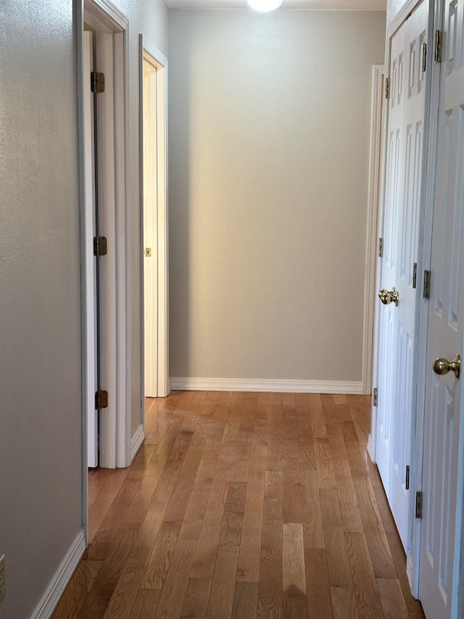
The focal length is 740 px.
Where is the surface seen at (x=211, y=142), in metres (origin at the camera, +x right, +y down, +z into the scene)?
(-0.14, -1.11, 4.93)

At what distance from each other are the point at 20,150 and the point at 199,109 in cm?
296

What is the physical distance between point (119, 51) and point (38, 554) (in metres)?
2.28

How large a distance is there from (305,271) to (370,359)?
0.74m

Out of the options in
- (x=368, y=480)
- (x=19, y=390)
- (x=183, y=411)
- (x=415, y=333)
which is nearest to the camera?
(x=19, y=390)

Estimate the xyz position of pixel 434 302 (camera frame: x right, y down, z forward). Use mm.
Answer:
(642, -21, 2350)

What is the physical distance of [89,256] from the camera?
3.51 metres

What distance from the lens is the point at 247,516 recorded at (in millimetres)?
3188

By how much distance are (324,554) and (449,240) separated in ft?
4.47

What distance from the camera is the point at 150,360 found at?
4.99m

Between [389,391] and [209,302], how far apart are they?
1.96 metres

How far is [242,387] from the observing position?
5172 millimetres

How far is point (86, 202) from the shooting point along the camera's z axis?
3512 millimetres

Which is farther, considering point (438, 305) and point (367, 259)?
point (367, 259)

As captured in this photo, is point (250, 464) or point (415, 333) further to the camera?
point (250, 464)

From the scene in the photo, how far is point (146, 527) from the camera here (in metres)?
3.07

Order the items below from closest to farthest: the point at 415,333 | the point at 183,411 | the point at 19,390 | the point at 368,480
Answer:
1. the point at 19,390
2. the point at 415,333
3. the point at 368,480
4. the point at 183,411

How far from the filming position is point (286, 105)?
16.0 ft

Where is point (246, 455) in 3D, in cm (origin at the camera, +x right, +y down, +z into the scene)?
(7, 77, 392)

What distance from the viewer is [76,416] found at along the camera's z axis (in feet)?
9.00

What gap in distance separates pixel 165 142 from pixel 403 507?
2.85 metres

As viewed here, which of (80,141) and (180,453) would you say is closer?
(80,141)

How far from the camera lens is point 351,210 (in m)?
4.93
